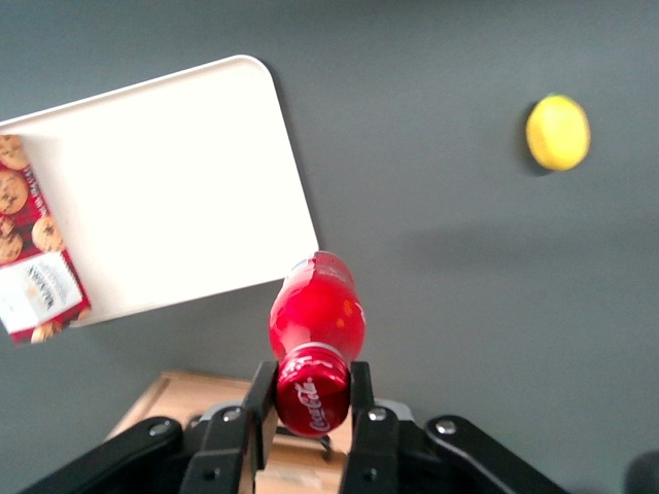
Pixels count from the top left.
Operator: From the camera, how far is pixel x=505, y=412?
Robot: That's 56.5 cm.
Operator: Estimate how far pixel x=615, y=15 lies from pixel x=505, y=412 in the physical scene.
Robot: They're about 51.0 cm apart.
Operator: Roughly how much farther back than pixel x=552, y=73 is pixel x=510, y=287?
Robot: Looks like 7.1 cm.
Operator: Which is further into the scene, pixel x=365, y=403 or pixel x=616, y=459?
Robot: The farther one is pixel x=616, y=459.
Operator: For pixel x=615, y=15 and pixel x=81, y=253, whose distance to the camera is larger?
Robot: I think pixel x=81, y=253.
Operator: Distance between pixel x=81, y=253 and pixel x=552, y=73 please
Robot: About 60.4 cm.
Operator: How much distance lies between pixel x=365, y=403 and pixel x=510, y=287, point to point?
Robot: About 45.2 cm, straight-line.
